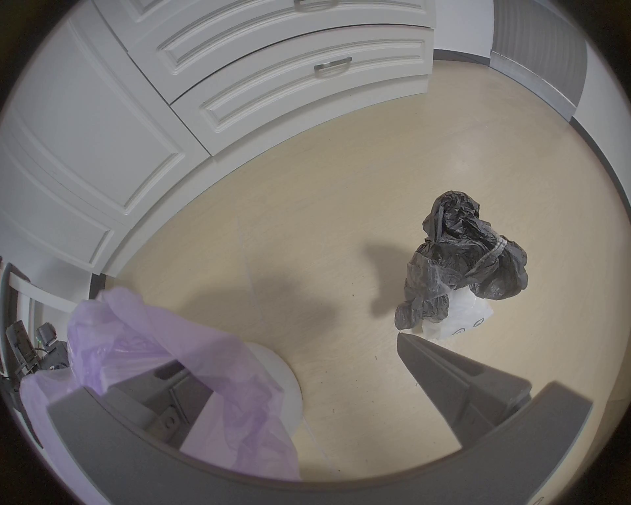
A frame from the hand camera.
Q1. how far away is point (225,182) from the camera in this shot
Roughly is fine. Answer in a sentence.
A1. Measured from the camera, point (225,182) is 0.46 m away.

Q2. What's the distance from my viewpoint to point (398,256)? Roughly is fine. Answer in a sentence.
A2. Looking through the camera, point (398,256) is about 0.26 m away.

Q3. Could you estimate how far point (375,379) is from the camera? Roughly is fine. Answer in a sentence.
A3. The depth of point (375,379) is 0.20 m.

Q4. Does point (430,279) or point (406,286) sit farther from the camera? Answer in a sentence.
A4. Depth comparison of point (430,279) and point (406,286): the farther is point (406,286).

Q5. Tell me if point (413,165) is beyond 0.7 m from the camera.
A5. No.

Q6. how far point (225,182) from point (191,302)
Roughly is fine. Answer in a sentence.
A6. A straight line from point (225,182) to point (191,302) would be 0.35 m long.

Q7. Compute the depth of point (191,302) in camera coordinates. Roughly is fine. Answer in a sentence.
A7. The camera sees point (191,302) at a depth of 0.33 m.

